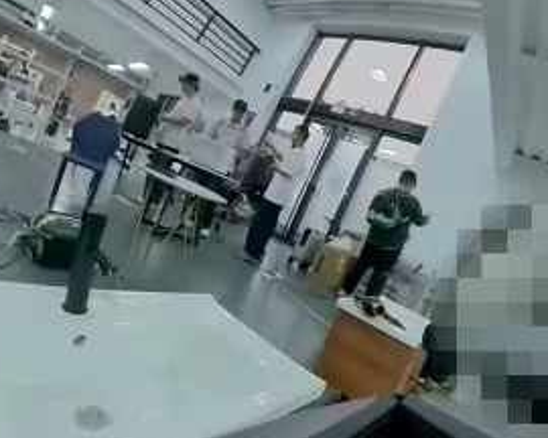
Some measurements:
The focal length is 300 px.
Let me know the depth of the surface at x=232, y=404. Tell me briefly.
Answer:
About 47 cm from the camera.
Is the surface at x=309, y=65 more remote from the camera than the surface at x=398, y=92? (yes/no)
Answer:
yes
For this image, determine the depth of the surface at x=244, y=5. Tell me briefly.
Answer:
Around 564 cm.
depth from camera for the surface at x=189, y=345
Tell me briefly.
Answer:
About 59 cm.
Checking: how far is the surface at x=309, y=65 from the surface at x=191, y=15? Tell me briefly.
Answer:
Estimated: 234 cm.
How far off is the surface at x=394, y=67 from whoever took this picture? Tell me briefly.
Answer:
469 cm from the camera.
